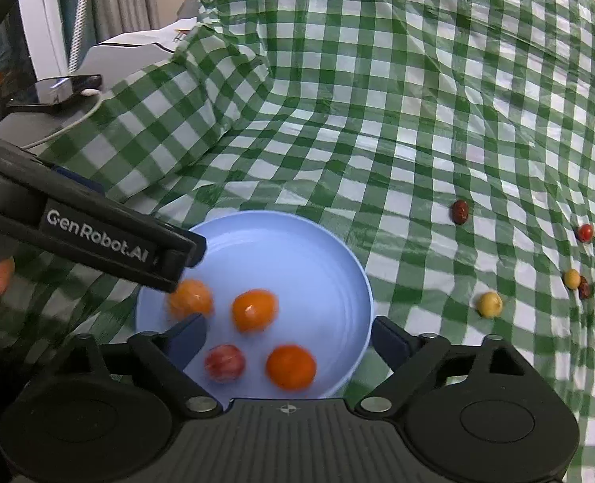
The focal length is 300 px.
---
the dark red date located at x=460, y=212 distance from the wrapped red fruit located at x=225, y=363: 12 inches
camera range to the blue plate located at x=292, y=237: 12 inches
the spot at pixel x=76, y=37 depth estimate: 17 inches
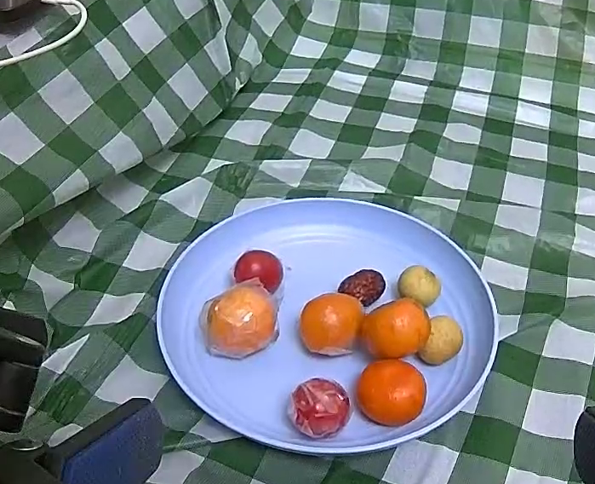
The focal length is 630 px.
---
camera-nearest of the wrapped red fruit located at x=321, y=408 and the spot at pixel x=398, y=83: The wrapped red fruit located at x=321, y=408
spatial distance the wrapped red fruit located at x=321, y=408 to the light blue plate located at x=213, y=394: 3 inches
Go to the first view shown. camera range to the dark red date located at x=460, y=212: 13 inches
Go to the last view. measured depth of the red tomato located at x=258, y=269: 15 inches
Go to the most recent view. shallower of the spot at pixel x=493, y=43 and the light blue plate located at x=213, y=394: The light blue plate located at x=213, y=394
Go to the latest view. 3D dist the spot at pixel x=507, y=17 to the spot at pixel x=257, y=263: 17 inches
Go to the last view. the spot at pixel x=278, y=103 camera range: 23 inches
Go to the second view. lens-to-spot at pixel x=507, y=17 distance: 24 inches
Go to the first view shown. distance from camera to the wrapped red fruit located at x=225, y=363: 8 inches
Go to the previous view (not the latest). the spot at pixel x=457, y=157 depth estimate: 17 inches
